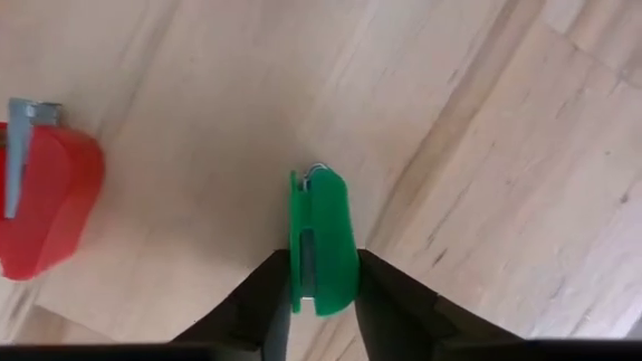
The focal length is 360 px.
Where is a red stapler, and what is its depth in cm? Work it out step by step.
Pixel: (34, 196)
Endpoints: (29, 100), (49, 267)
Size in the image = √((49 − 29)² + (267 − 100)²) = 168 px
True size ≈ 4.5 cm
Distance from the camera = focal length × true size / size in the image = 360 × 4.5 / 168 = 9.6 cm
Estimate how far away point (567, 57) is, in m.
0.11
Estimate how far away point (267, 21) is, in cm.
10.1
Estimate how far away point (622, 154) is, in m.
0.11
